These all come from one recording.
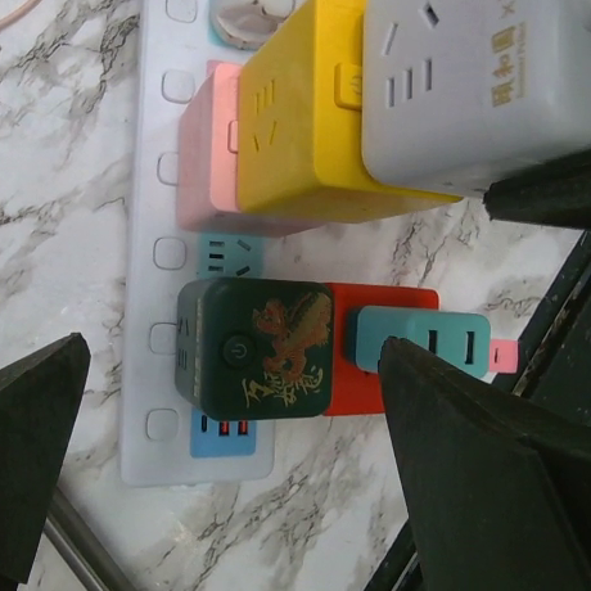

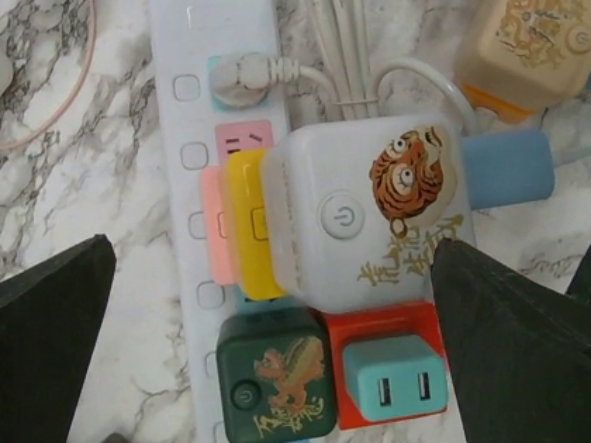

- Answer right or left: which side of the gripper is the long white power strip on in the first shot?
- Left
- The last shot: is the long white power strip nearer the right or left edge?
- Left
